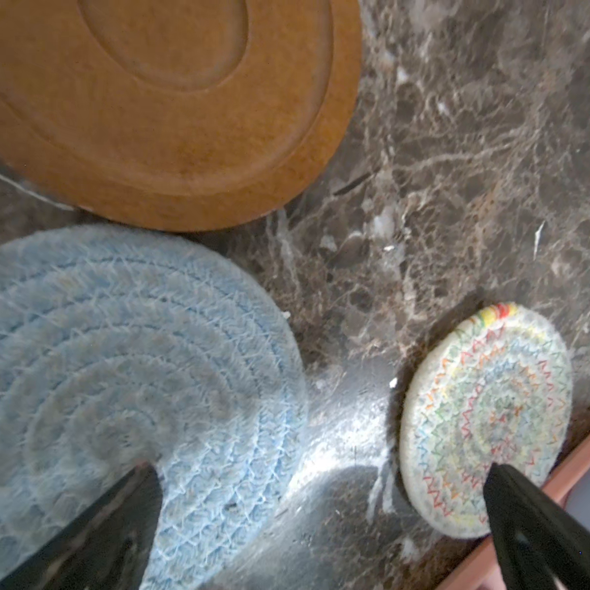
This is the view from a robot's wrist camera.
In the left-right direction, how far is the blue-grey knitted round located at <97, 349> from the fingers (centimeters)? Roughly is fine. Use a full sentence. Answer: For the fingers to line up with the blue-grey knitted round located at <97, 349>, the hand should shift 6 centimeters left.
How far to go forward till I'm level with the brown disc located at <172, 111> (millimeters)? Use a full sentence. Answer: Looking down the gripper's axis, the fingertips are behind the brown disc located at <172, 111> by 37 millimeters.
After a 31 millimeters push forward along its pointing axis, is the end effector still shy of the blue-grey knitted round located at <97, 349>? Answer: no
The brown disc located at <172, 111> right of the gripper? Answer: no
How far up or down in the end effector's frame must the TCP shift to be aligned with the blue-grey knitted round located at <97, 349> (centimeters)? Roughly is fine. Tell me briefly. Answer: Move the gripper 4 centimeters up.
